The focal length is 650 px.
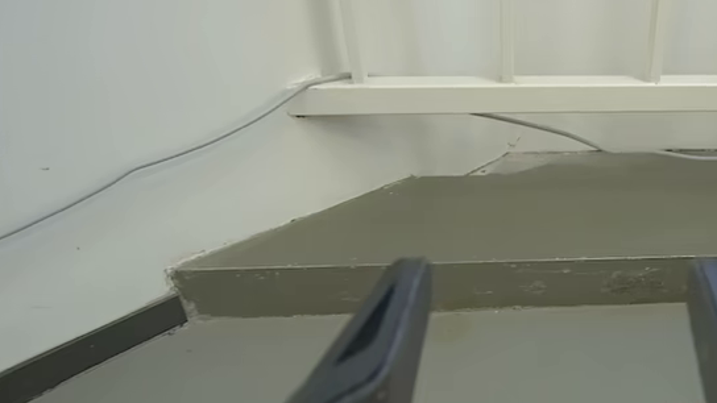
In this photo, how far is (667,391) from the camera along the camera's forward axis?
65.1 centimetres

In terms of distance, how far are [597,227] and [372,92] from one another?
13.68 inches

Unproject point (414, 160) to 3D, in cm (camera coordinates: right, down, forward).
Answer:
(8.7, -6.7, 103.2)

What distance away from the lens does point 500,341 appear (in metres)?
0.773

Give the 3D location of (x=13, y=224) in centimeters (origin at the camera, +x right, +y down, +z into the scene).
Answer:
(-34.0, 2.5, 75.3)

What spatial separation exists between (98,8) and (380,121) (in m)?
0.379

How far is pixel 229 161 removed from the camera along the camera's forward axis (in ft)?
2.820

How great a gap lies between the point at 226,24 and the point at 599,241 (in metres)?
0.516

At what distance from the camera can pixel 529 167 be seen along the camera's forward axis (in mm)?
1016

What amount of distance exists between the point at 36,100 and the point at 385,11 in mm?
419

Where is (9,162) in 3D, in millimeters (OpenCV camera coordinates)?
(-332, -36, 732)

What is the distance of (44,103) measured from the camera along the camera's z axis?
72.9 cm

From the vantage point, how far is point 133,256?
837 mm

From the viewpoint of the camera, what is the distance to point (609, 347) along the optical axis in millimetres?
730

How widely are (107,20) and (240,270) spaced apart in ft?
1.021

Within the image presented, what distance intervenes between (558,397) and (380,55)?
1.714ft

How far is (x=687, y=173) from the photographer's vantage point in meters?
0.933

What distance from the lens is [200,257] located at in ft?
2.900
